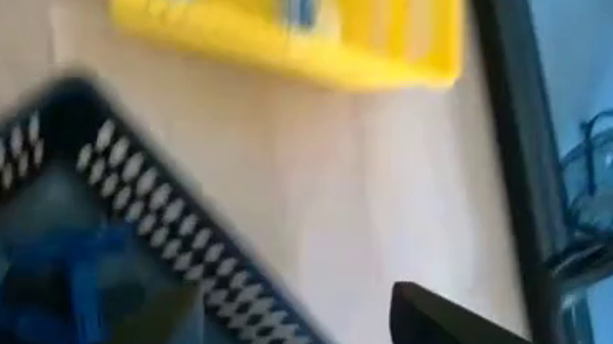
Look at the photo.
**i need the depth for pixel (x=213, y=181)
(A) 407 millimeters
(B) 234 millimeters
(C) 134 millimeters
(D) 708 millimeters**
(B)

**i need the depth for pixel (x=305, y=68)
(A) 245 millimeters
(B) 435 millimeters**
(A)

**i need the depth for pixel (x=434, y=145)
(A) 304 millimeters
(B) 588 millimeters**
(A)

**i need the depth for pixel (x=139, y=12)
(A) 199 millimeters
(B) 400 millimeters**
(A)

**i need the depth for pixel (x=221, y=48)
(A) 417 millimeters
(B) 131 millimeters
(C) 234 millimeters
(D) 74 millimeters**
(C)

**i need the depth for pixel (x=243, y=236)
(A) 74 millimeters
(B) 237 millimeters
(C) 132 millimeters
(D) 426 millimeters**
(B)

